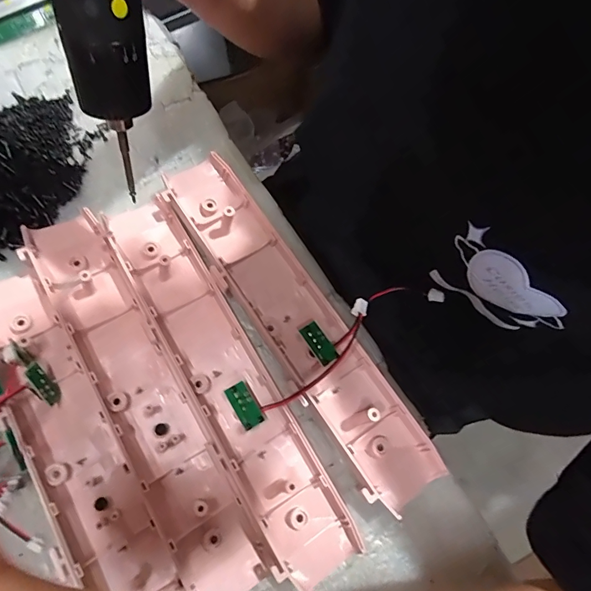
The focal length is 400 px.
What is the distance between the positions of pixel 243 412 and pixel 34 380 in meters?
0.14

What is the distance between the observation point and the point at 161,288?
283mm

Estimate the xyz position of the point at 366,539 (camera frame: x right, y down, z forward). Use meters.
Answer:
(0.044, 0.155, 0.252)

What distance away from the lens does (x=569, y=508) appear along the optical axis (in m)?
0.23

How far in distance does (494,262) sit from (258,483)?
0.618 ft

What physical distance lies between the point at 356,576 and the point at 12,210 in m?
0.34

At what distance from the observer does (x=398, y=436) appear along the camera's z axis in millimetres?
271

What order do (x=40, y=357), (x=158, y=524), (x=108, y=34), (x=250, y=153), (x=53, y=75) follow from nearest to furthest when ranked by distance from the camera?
(x=108, y=34)
(x=158, y=524)
(x=40, y=357)
(x=53, y=75)
(x=250, y=153)

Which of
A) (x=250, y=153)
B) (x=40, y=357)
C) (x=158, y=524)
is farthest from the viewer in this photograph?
(x=250, y=153)

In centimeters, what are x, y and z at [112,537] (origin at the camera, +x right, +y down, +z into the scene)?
(-11.4, 15.1, 23.2)

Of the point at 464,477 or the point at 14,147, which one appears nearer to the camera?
the point at 14,147

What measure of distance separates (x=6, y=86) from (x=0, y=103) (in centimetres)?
1.7

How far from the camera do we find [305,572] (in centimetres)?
23.2

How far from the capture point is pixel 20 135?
29.0cm

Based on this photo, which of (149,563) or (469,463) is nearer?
(149,563)

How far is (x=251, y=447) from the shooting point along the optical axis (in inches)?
10.18

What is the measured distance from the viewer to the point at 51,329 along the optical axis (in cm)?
26.4

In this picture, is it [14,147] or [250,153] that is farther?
[250,153]

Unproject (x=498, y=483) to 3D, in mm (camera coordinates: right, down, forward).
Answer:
(512, 483, 1052)

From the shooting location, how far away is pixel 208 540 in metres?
0.23

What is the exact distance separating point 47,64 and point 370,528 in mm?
439

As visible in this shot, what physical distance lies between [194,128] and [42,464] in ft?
0.90

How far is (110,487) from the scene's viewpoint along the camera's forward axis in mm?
241
